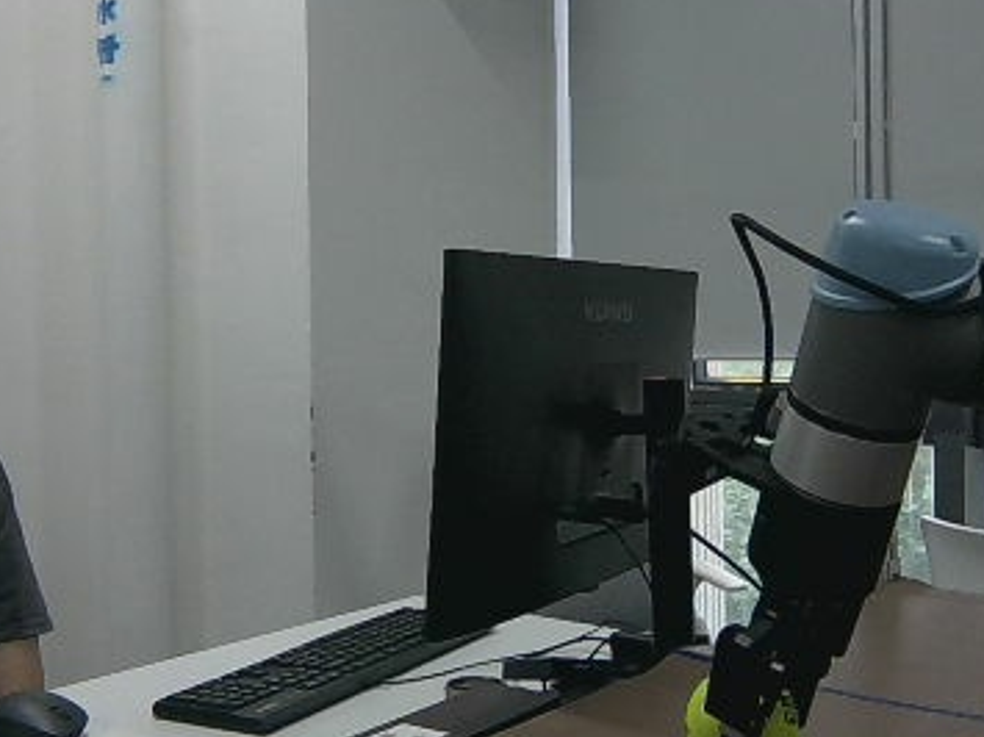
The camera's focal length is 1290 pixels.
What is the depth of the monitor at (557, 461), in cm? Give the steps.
Actual size: about 31.6 cm
Edge pixels: (547, 605), (571, 262)
Size in pixels = sqrt((571 - 547)^2 + (605 - 262)^2) = 344 px
Depth = focal length * actual size / size in pixels = 1290 * 31.6 / 344 = 118.5 cm
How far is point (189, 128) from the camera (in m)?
2.535
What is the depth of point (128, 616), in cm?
253.9
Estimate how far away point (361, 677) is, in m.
1.370
